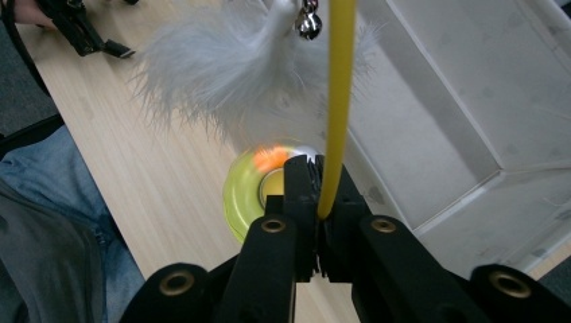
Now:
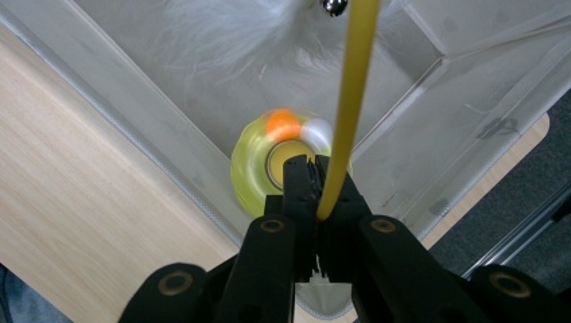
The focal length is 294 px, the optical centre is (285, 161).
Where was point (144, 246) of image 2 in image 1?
hidden
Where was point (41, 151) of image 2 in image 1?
[192, 161]
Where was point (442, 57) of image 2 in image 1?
[500, 170]
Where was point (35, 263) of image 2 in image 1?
[152, 249]
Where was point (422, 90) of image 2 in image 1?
[484, 190]
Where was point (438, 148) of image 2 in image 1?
[520, 224]
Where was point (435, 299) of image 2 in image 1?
on the gripper
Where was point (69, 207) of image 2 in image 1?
[196, 210]
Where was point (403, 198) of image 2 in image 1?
[499, 250]
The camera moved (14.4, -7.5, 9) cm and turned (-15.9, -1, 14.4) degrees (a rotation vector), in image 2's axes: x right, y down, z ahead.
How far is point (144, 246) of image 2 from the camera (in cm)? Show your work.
In image 1: hidden, so can't triangulate
Depth by eye: about 35.7 cm
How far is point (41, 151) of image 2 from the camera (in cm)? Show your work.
In image 1: (192, 161)
Lens distortion: small
Without the rotation = (192, 161) rotated by (15.9, 1, -14.4) degrees = (188, 102)
Shift in x = 188 - 41 = 147 px
Pixels from centre = 188 - 285 = -97 px
Depth = (focal length * move right - pixels from centre * move ahead) / shift = (294 * 14.4 - (-97) * 9) / 147 = (4233.6 - (-873)) / 147 = 5106.6 / 147 = 34.7 cm
